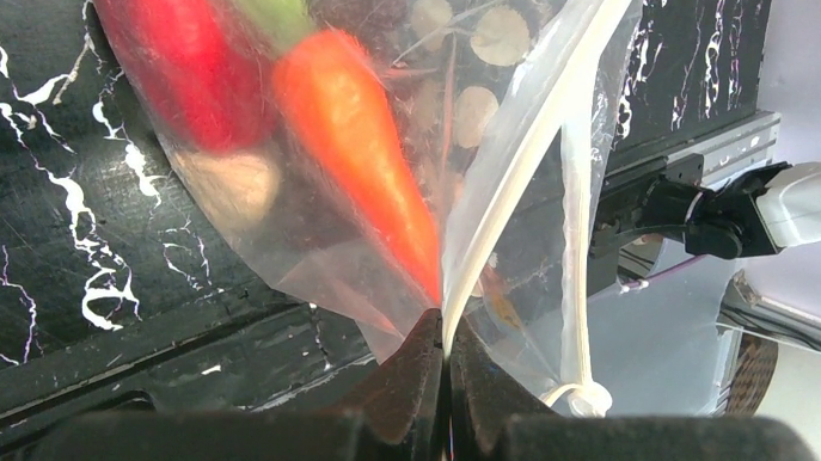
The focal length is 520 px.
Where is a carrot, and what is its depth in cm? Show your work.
Position in the image: (330, 96)
Edges: (304, 146), (389, 105)
Apparent size = √((389 − 304)² + (146 − 105)²) = 94 px
Actual size ≈ 3.8 cm
Depth = focal length × actual size / apparent size = 520 × 3.8 / 94 = 21.0 cm
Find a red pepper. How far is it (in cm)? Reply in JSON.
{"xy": [189, 63], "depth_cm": 21.3}
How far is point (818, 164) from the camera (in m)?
0.426
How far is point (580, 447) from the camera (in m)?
0.032
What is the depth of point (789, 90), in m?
0.682
